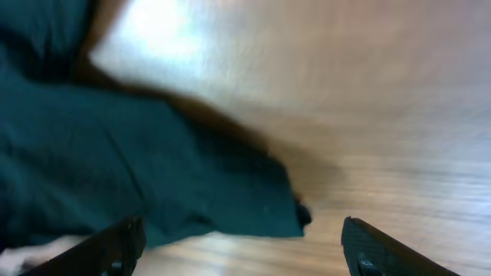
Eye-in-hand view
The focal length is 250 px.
Projected onto the approach axis, the distance from the fingertips to the black fabric at pixel (x=108, y=158) comes to 0.15 meters.
The black fabric at pixel (x=108, y=158) lies to the gripper's left.
